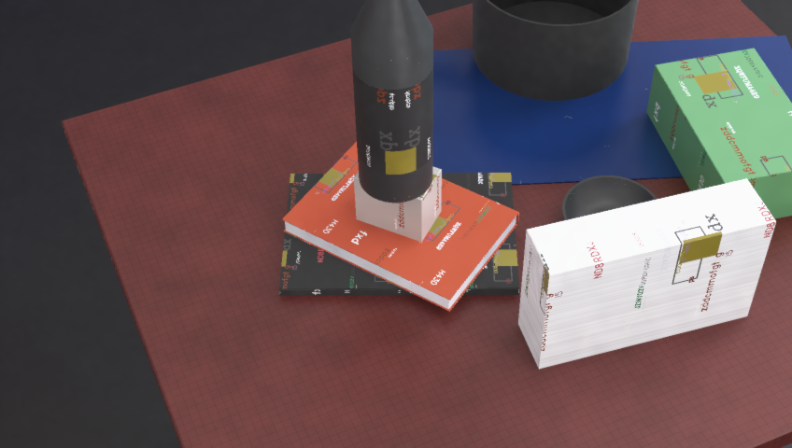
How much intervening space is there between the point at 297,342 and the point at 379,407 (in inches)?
4.55

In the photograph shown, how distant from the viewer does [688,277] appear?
1171 mm

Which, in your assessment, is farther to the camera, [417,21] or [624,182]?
[624,182]

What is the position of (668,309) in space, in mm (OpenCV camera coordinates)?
(266, 83, 1199)

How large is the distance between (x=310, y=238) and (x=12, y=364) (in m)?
0.900

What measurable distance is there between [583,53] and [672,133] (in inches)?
5.51

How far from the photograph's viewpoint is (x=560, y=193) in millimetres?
1374

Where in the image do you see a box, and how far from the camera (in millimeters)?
[726,124], 1335 millimeters

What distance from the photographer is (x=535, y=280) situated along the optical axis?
1.152 metres

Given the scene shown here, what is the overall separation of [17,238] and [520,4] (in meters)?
1.071

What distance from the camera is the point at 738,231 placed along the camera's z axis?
1.140 metres

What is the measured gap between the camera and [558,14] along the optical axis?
5.194 ft

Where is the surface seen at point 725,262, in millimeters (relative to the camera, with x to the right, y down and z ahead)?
(313, 37, 1170)

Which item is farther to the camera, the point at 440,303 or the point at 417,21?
the point at 440,303

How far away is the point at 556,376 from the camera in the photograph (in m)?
1.204

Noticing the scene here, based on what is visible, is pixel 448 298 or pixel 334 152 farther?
pixel 334 152

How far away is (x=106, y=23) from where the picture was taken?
2605mm

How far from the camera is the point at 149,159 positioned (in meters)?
1.424
